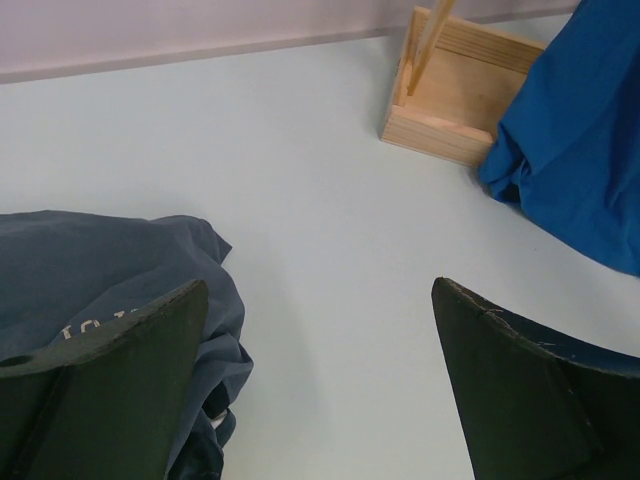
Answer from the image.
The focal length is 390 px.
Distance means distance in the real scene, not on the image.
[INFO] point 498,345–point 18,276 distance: 36.7 centimeters
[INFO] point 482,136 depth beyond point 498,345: 40.0 centimeters
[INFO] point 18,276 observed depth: 31.6 centimeters
